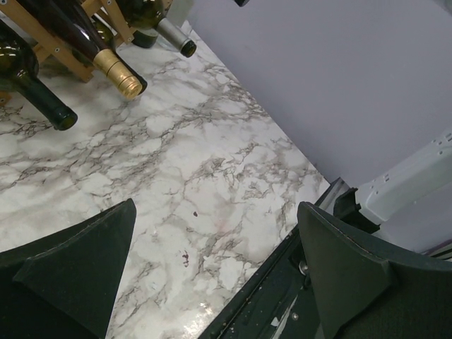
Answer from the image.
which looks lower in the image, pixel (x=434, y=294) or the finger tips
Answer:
Pixel (x=434, y=294).
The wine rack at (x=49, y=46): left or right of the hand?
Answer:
left
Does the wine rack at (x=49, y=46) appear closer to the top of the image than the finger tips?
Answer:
Yes.
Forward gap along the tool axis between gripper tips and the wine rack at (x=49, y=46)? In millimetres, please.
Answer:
302
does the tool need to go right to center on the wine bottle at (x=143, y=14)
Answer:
No.
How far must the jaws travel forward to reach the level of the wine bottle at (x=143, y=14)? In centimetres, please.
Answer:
41.4
